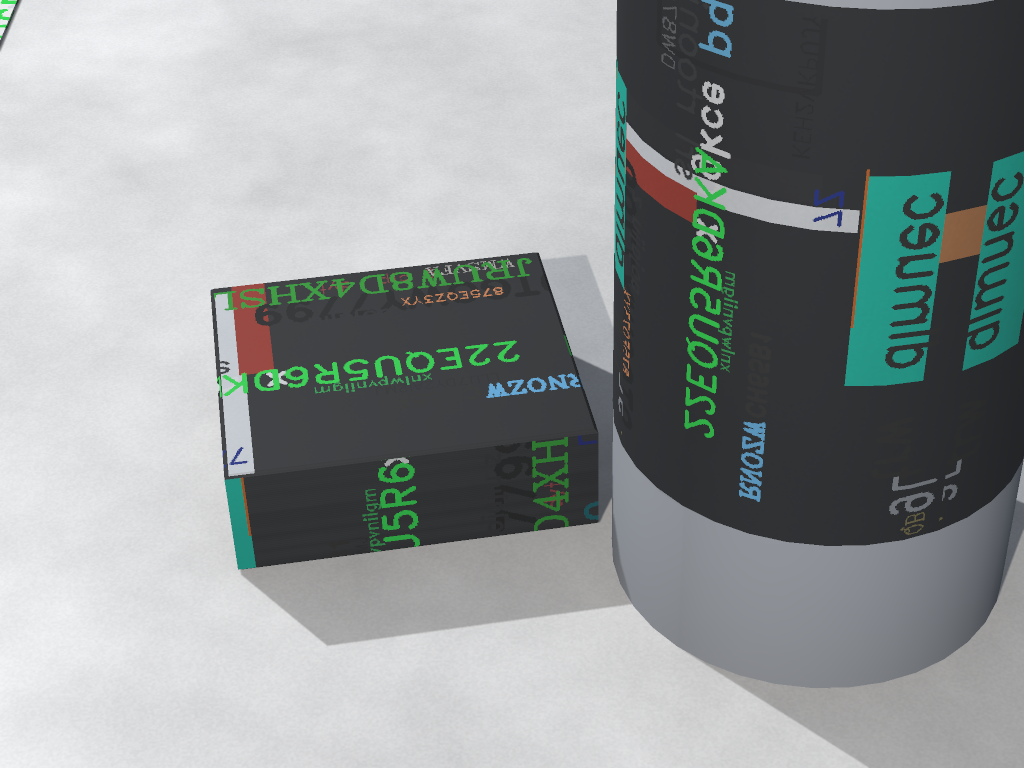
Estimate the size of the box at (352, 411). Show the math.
True size ~ 8.3 cm
Endpoints: (221, 429), (581, 382)
Apparent size = sqrt((581 - 221)**2 + (429 - 382)**2) = 363 px
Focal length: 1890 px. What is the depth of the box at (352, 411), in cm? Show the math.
Distance = focal length * true size / apparent size = 1890 * 8.3 / 363 = 43.2 cm
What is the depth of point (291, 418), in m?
0.427
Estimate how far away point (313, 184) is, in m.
0.563
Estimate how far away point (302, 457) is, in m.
0.415
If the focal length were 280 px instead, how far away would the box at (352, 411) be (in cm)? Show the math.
Distance = focal length * true size / apparent size = 280 * 8.3 / 363 = 6.4 cm
